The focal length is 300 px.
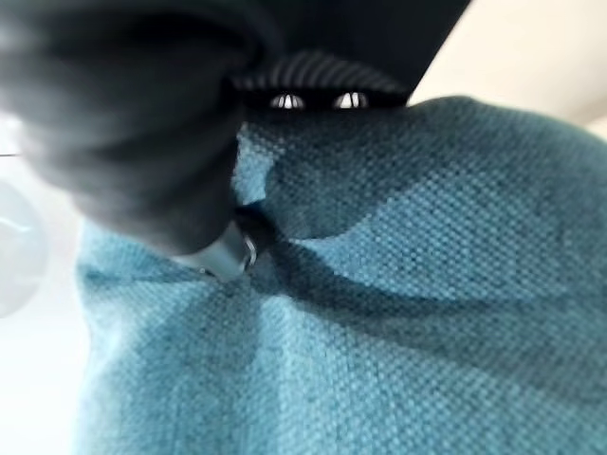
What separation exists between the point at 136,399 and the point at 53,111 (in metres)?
0.084

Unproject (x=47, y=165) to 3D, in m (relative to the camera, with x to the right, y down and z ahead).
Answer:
(-0.042, -0.013, 0.052)

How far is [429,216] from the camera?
0.262 feet

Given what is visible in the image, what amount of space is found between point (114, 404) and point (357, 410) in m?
0.075

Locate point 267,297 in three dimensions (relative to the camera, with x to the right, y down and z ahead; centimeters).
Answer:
(-0.7, 1.7, 9.4)

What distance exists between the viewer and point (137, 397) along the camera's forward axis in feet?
0.301

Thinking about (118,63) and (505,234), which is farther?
(505,234)

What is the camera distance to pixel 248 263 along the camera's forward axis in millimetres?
91

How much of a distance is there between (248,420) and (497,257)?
8.1 cm

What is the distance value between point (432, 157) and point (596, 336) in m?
0.059

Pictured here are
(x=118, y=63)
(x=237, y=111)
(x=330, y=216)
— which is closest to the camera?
(x=118, y=63)

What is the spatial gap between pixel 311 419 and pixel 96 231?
89mm

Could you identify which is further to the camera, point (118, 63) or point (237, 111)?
point (237, 111)

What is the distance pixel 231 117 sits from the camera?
60 mm

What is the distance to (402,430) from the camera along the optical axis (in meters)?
0.073

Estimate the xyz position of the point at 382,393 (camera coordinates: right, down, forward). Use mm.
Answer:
(24, 39, 77)

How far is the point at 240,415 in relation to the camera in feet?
0.283

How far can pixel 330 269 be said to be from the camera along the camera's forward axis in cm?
8.7

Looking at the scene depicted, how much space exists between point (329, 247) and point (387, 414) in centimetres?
4.5

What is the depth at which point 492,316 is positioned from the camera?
7.8cm

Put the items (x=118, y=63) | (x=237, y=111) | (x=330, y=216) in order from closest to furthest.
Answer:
(x=118, y=63), (x=237, y=111), (x=330, y=216)

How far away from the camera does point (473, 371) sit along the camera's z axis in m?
0.074
